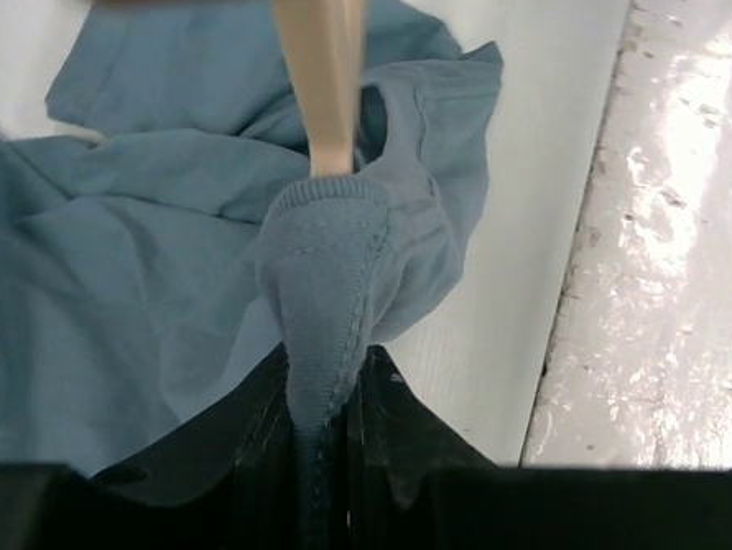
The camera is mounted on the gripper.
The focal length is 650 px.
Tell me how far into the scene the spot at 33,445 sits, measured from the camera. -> Looking through the camera, the spot at 33,445 is about 33.5cm away.
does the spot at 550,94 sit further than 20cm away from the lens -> Yes.
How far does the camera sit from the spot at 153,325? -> The z-distance from the camera to the spot at 153,325 is 35.0cm.
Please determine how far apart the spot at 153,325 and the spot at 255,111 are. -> The 3D distance between the spot at 153,325 and the spot at 255,111 comes to 13.4cm.
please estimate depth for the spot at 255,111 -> The spot at 255,111 appears at a camera distance of 37.1cm.
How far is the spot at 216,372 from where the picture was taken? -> The spot at 216,372 has a depth from the camera of 35.1cm.
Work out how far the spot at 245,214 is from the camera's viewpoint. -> The distance between the lens and the spot at 245,214 is 36.5cm.
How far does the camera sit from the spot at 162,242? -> In camera coordinates, the spot at 162,242 has a depth of 35.7cm.
